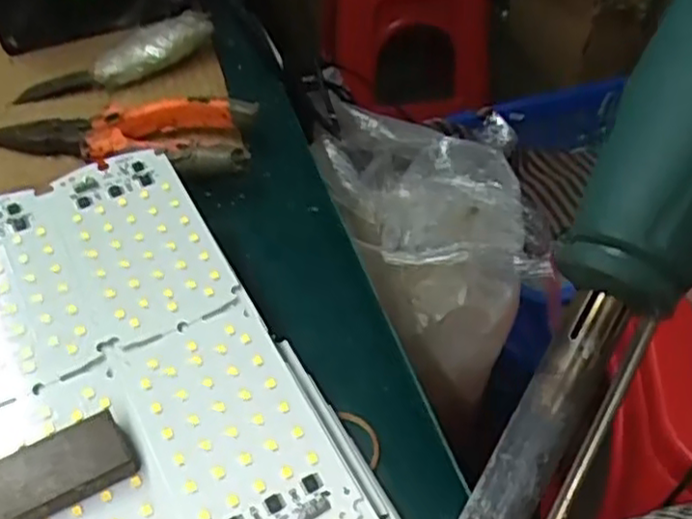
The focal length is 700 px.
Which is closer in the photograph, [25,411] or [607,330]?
[607,330]

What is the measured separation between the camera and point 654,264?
143 mm

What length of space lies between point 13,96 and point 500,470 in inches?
14.69

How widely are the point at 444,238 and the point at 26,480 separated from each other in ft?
1.433

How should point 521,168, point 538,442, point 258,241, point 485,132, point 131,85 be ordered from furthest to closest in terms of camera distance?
1. point 521,168
2. point 485,132
3. point 131,85
4. point 258,241
5. point 538,442

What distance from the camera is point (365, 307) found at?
302 millimetres

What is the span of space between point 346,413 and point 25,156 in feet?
0.759

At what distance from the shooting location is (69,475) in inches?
8.13

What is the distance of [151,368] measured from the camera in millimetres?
241

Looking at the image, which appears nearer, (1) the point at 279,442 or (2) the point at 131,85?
(1) the point at 279,442

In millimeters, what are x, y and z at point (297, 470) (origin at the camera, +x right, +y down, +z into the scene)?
(-15, 65, 219)

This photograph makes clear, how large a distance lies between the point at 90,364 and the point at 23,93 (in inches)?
9.35

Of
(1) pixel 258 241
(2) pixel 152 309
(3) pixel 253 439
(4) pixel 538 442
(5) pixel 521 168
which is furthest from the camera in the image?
(5) pixel 521 168

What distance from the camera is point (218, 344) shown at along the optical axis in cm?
24.6

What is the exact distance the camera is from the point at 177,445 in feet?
0.734

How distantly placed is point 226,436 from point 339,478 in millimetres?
38

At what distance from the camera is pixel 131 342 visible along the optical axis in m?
0.247

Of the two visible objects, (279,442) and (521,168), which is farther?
(521,168)

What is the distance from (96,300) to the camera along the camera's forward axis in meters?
0.255

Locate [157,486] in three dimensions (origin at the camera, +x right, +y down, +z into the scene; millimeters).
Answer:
(-57, 69, 216)

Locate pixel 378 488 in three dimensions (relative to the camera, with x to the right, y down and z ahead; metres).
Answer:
(0.011, 0.077, 0.237)

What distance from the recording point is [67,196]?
11.10 inches
